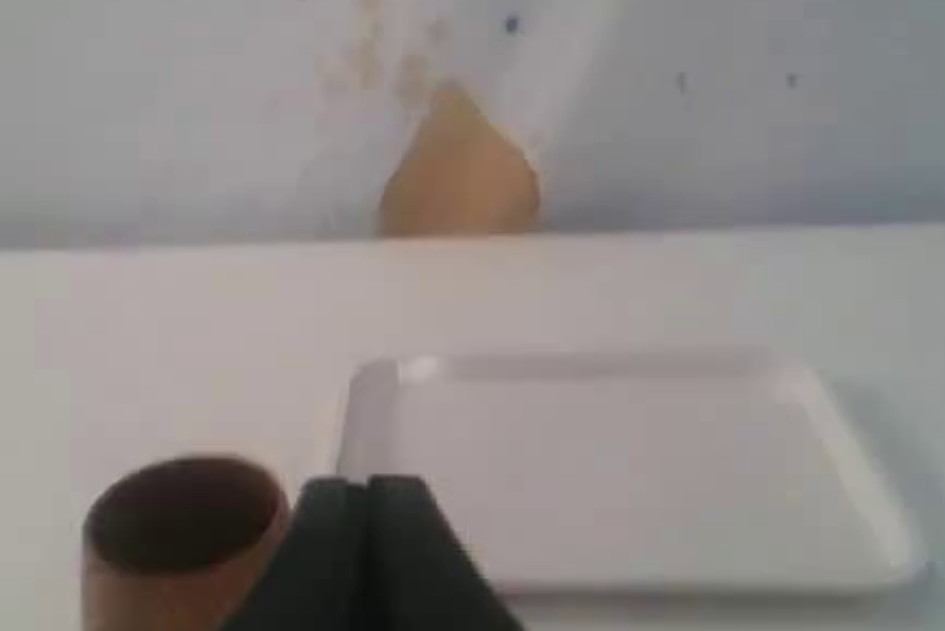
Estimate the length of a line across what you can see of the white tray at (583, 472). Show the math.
Real size ≈ 22.6 cm
Edge pixels: (339, 473), (880, 473)
Size in the image = 880 − 339 = 541 px
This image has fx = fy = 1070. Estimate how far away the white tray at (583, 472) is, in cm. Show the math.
Distance from the camera = focal length × real size ÷ size in the image = 1070 × 22.6 ÷ 541 = 44.7 cm
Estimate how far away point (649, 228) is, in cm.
76.0
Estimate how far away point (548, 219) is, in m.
0.762
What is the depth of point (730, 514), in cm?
44.2
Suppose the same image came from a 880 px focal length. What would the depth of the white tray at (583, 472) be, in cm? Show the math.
Distance from the camera = focal length × real size ÷ size in the image = 880 × 22.6 ÷ 541 = 36.8 cm
